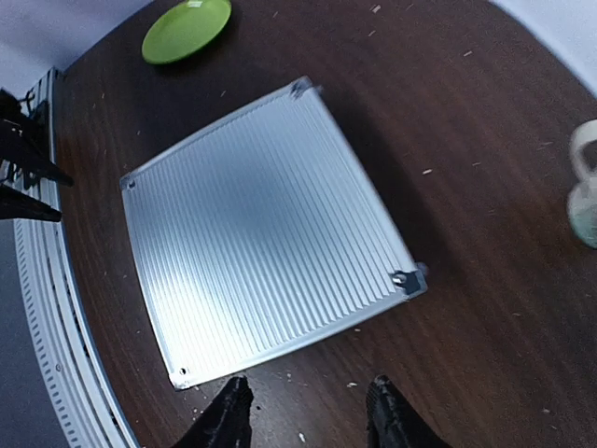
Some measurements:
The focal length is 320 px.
**Question:** Does the camera see the point at x=251, y=108 from a shorter distance than the point at x=104, y=164?
**Answer:** Yes

**Question:** The point at x=367, y=360 nearer to the lens than the green plate near x=187, y=28?
**Answer:** Yes

**Question:** From where this photo was taken, how far away is the point at x=221, y=262?
**Answer:** Around 9.1 in

**Question:** the depth at the point at x=213, y=297?
**Answer:** Around 8.8 in

**Question:** How far does the camera sit from the point at x=362, y=274?
**Answer:** Around 8.2 in

**Question:** Could you estimate how far the point at x=259, y=245 is from the camera?
**Answer:** Around 9.0 in

**Question:** How much distance lies between the point at x=362, y=274 and the green plate near x=187, y=28, point to point?
**Answer:** Around 17.6 in

